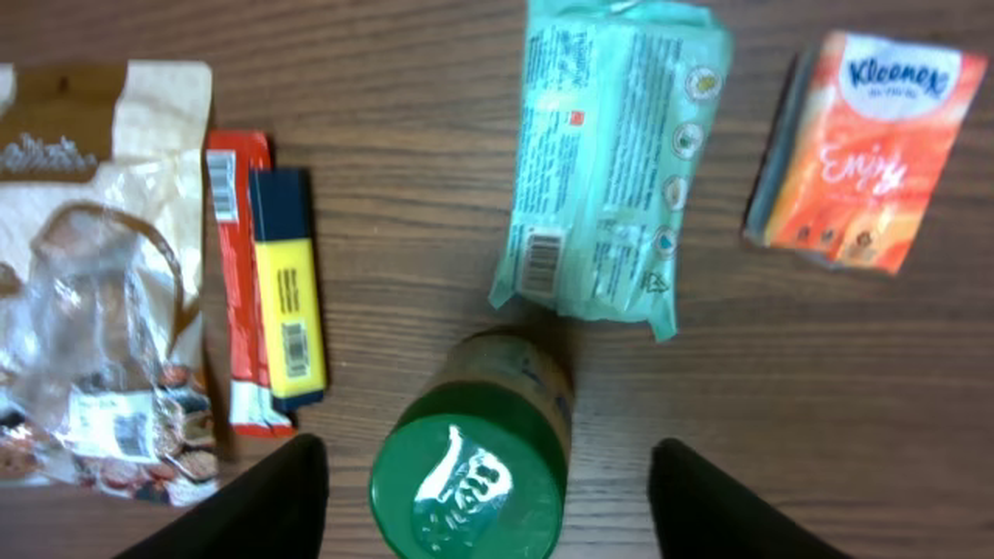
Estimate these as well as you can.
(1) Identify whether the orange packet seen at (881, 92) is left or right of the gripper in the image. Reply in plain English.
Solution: Relative to the gripper, the orange packet seen at (881, 92) is on the right.
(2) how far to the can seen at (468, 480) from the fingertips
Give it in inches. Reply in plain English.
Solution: The can seen at (468, 480) is located 2.8 inches from the end effector's fingertips.
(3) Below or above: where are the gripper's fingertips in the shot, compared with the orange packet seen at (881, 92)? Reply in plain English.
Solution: In the shot, the gripper's fingertips are below the orange packet seen at (881, 92).
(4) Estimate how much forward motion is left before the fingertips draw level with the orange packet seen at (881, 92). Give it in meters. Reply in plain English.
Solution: Along the gripper's pointing direction, the orange packet seen at (881, 92) lies ahead of the fingertips by 0.105 meters.
